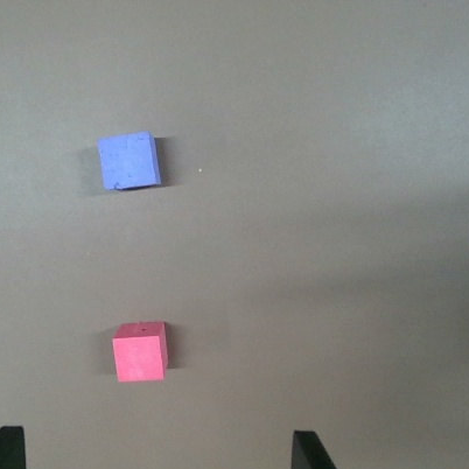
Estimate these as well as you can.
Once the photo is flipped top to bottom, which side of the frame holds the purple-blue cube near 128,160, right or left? left
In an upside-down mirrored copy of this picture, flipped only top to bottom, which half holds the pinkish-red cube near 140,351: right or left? left
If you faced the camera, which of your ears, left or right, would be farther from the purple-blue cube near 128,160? left
